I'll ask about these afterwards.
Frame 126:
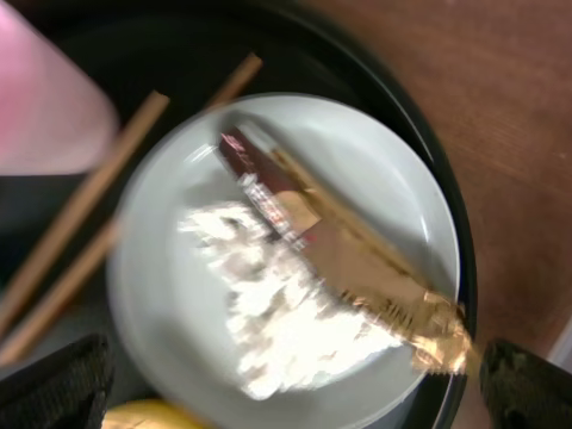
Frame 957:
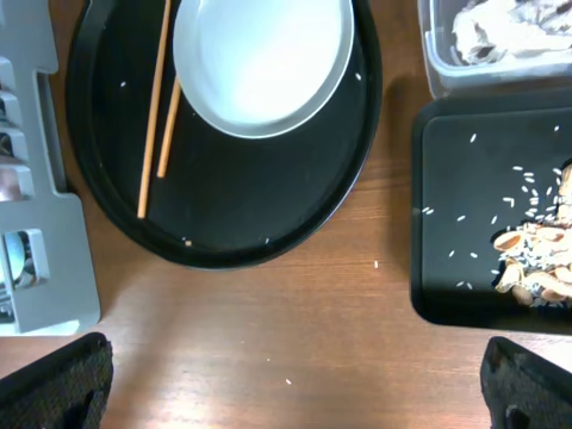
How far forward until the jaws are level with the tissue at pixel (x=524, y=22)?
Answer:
25.0 centimeters
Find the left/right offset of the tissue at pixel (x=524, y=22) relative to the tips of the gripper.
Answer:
right by 17.1 centimeters
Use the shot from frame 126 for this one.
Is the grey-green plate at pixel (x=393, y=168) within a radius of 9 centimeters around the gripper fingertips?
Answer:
nope
